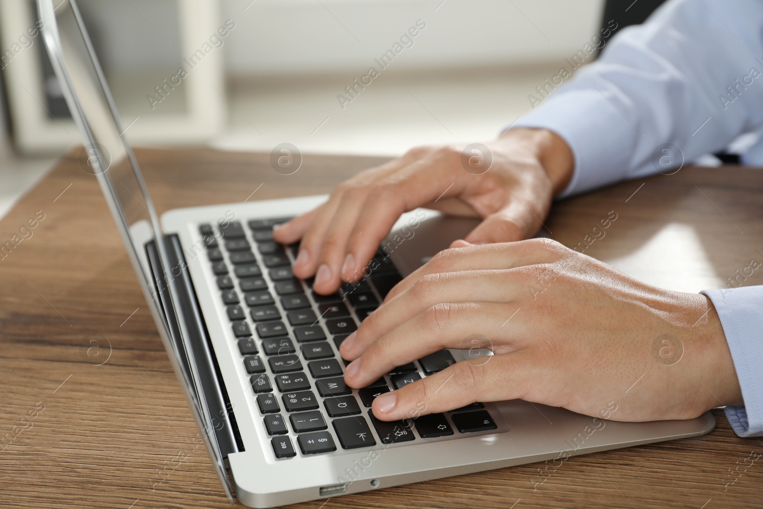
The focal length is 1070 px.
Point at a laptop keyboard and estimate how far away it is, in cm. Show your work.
Location: (311, 348)
Edge pixels: (199, 226), (405, 440)
Size in pixels = √((405 − 199)² + (440 − 226)²) = 297 px
Real size ≈ 13.6 cm
Depth = focal length × real size ÷ size in pixels = 1070 × 13.6 ÷ 297 = 49.0 cm
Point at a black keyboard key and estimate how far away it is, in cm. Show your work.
Location: (474, 421)
Edge pixels: (453, 421), (494, 422)
Size in pixels = √((494 − 453)² + (422 − 421)²) = 41 px
Real size ≈ 1.7 cm
Depth = focal length × real size ÷ size in pixels = 1070 × 1.7 ÷ 41 = 44.4 cm
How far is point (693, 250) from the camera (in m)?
0.583
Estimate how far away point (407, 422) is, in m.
0.439
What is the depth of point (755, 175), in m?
0.678
